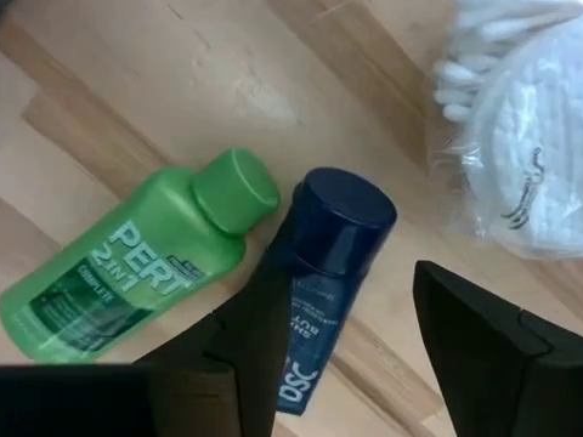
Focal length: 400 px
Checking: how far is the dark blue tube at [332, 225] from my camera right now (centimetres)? Estimated at 10.2 centimetres.
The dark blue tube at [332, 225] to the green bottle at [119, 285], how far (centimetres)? Estimated: 6.6 centimetres.
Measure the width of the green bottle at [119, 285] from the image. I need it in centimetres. Looks like 3.3 centimetres.
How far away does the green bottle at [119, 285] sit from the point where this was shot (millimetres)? Maybe 115 millimetres.
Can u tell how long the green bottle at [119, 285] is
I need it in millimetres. Somewhere around 97 millimetres.
